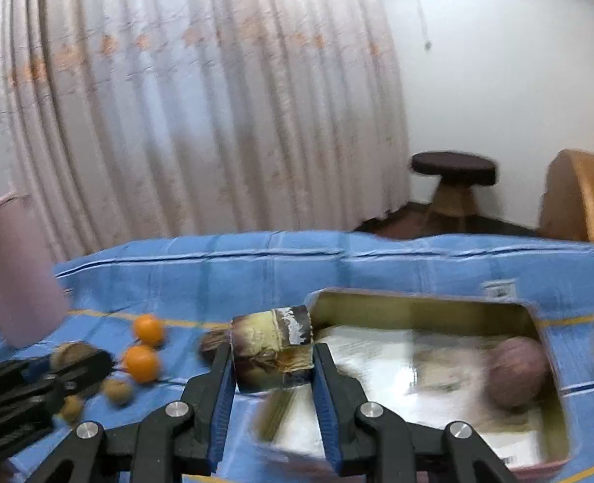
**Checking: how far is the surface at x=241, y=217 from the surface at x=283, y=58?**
815 mm

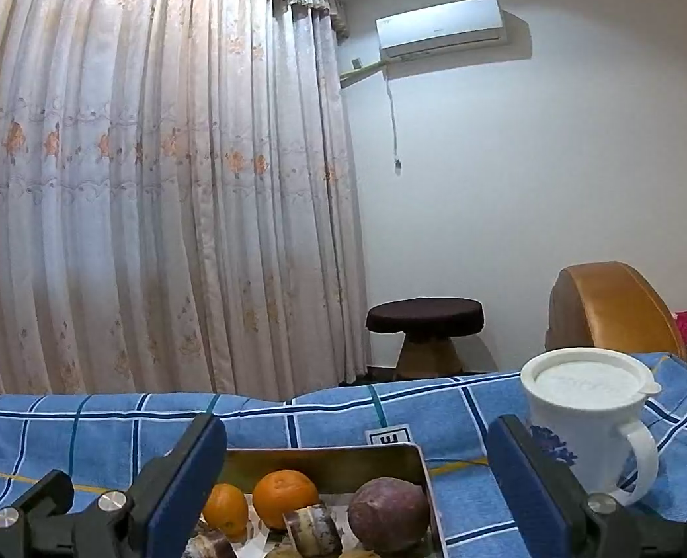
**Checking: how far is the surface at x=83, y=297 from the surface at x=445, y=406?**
1190 mm

